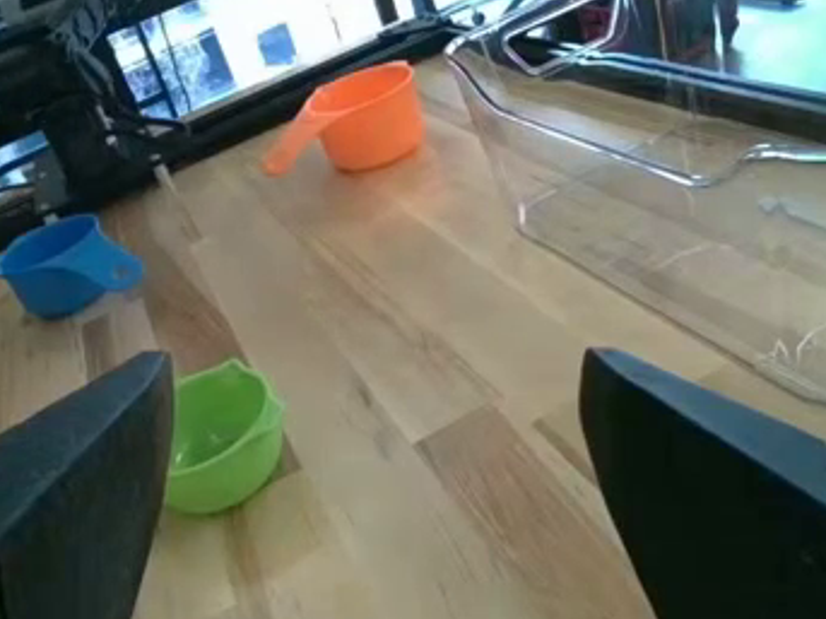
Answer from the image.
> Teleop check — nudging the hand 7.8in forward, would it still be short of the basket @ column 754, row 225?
Yes
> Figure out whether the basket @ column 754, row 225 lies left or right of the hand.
Right
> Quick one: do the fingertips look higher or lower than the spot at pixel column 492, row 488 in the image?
Higher
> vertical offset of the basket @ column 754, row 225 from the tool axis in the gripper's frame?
2.6in down
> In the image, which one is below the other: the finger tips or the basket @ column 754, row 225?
The finger tips
